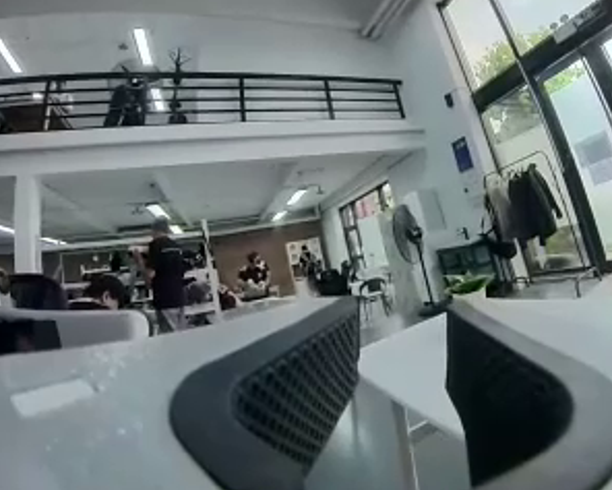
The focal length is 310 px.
From the camera, how far is point <377, 187>? (in m) Reply in plain English.
It's roughly 6.15 m from the lens.
Assess if point <400, 149> is at a larger distance from the camera than point <371, 296>.
Nope
If I drew a straight line from point <338, 89> to point <218, 102>, how long would it be? (in m) Reply in plain English.
Somewhere around 1.72 m.
Estimate the camera's range to point <269, 60>. (in m) Reply in plain English.
4.16 m, roughly.
Distance from point <269, 60> to point <329, 13>? (in m) Reply in plain English.
Estimated: 1.49 m.
What's the spatial distance between point <377, 187> and point <371, 296>? (in m) Reply in plain English.
Looks like 2.15 m.
